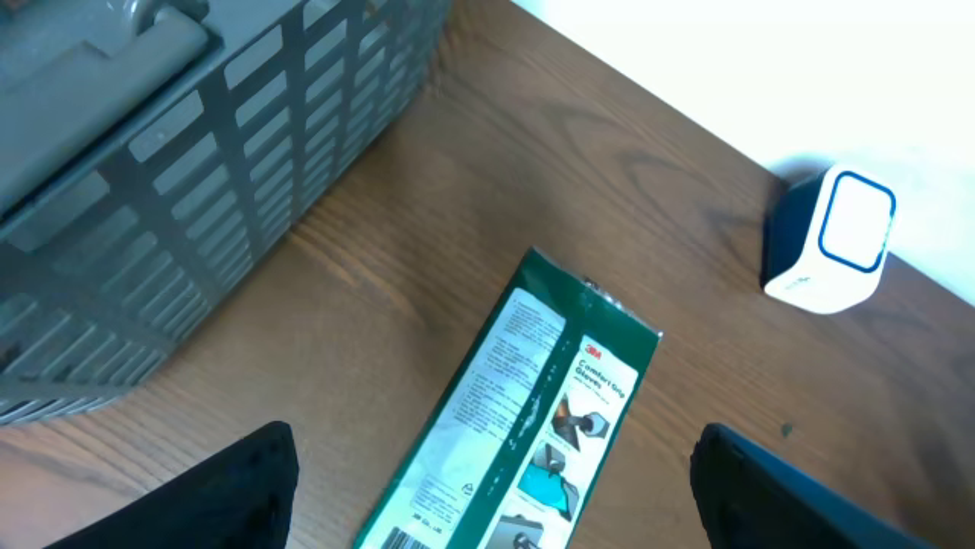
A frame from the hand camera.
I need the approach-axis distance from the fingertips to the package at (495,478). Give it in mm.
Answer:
184 millimeters
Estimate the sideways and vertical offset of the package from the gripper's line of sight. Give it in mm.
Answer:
4 millimeters to the right; 215 millimeters down
